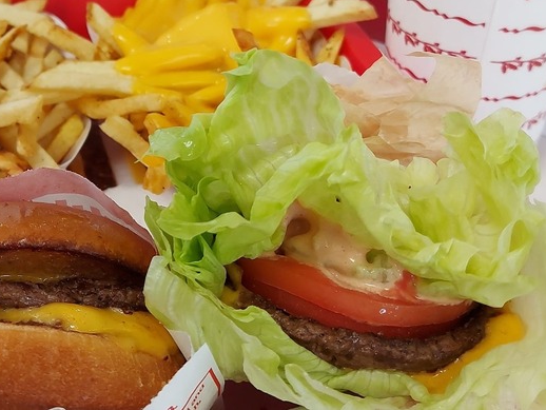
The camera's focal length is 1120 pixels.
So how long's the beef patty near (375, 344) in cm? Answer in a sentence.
It measures roughly 8.3 centimetres.

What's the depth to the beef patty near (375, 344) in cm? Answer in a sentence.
Its depth is about 38.2 centimetres.

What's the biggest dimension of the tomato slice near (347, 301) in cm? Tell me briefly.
Best guess, 7.4 centimetres.

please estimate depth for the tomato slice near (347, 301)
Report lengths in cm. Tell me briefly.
Maybe 38.0 centimetres.

